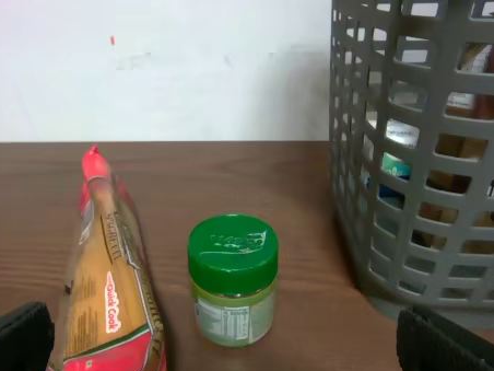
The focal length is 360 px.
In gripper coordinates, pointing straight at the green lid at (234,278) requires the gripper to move down.
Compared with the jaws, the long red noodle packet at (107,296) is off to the left.
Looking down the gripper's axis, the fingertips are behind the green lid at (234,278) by 11.7cm.
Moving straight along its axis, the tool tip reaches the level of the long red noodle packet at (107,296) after 13.5cm.
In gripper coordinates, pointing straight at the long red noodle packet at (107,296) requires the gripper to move down.
